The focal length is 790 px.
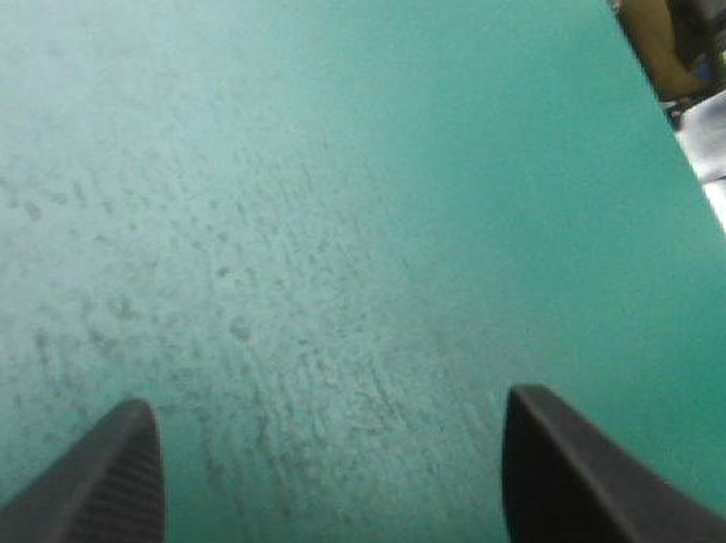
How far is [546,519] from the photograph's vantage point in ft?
0.335

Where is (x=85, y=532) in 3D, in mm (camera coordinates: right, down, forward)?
(-30, 28, 86)

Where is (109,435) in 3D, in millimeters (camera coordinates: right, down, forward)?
(-33, 21, 102)

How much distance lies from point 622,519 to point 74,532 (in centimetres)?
5.6

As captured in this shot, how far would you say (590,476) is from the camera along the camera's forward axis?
9.1 centimetres

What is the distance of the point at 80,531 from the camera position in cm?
8.5

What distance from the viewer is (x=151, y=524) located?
0.111m

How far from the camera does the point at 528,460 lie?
0.354 feet

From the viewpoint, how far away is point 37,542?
0.078 metres

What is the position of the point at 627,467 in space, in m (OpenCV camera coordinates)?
(0.030, 0.023, 0.095)

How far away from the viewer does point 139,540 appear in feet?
0.347

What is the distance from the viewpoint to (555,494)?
0.322 ft

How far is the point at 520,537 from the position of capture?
0.370 ft
